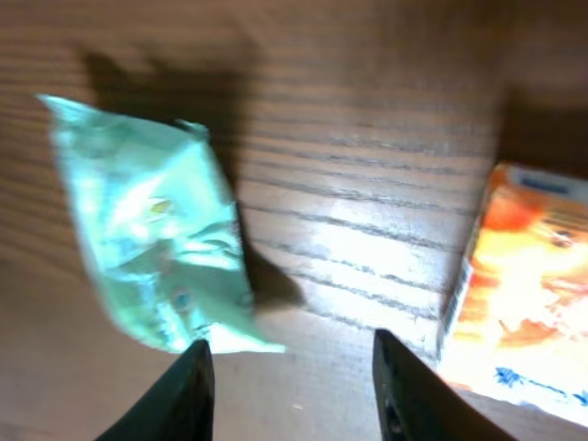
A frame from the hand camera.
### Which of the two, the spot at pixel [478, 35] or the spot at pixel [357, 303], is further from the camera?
The spot at pixel [357, 303].

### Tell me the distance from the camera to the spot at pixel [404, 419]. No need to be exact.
70mm.

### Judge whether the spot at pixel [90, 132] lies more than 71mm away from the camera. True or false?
True.

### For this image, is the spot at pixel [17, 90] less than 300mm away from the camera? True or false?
True.

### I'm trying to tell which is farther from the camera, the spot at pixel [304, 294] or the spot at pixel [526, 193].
The spot at pixel [304, 294].

